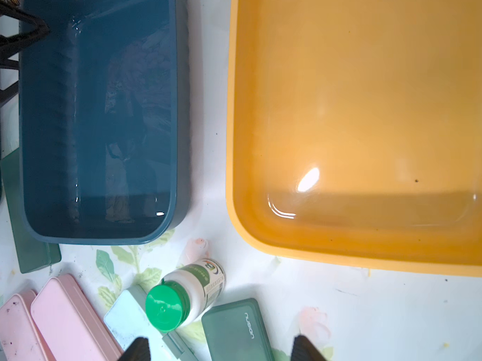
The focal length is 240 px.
Q1. What distance along the pointing axis separates the jaws from the pink pencil case at 86,350 (centimeters)? A rough figure will do.
A1. 16

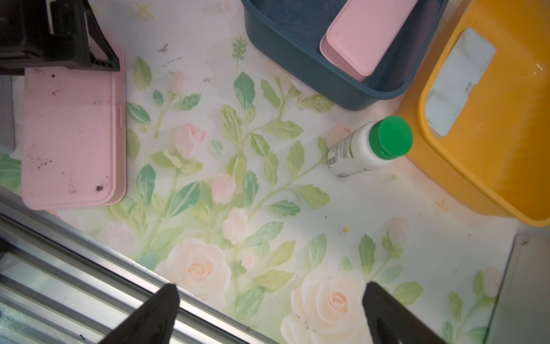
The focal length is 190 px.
Q2. What distance along the pointing axis separates the jaws from the pink pencil case at 365,26 (centimeters)? A rough figure will do.
A2. 29

